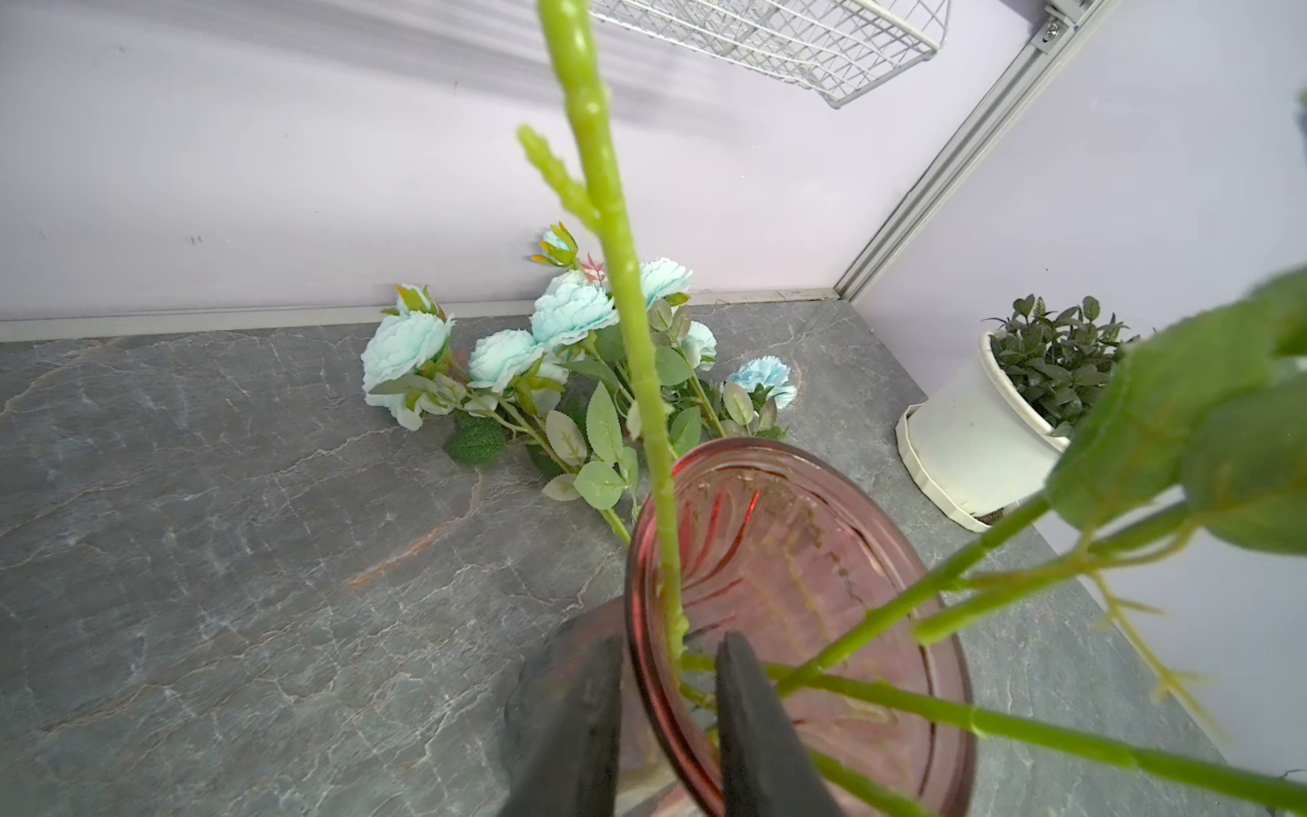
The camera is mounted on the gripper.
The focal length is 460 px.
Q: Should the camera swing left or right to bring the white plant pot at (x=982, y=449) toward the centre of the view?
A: Right
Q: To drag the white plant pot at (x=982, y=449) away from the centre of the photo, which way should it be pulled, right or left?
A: Right
